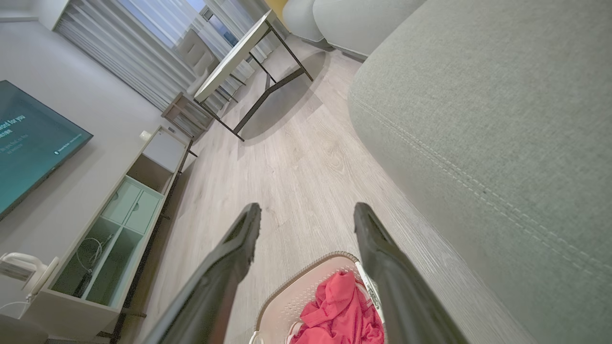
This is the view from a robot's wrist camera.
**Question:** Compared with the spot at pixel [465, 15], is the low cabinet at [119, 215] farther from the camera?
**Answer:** Yep

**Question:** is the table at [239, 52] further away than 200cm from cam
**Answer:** Nope

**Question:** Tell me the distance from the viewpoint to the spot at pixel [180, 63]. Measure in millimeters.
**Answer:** 3486mm

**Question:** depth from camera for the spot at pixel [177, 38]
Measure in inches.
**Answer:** 132.2in

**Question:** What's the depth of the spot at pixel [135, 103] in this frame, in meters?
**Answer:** 3.315m

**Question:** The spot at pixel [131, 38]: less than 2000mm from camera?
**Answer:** Nope

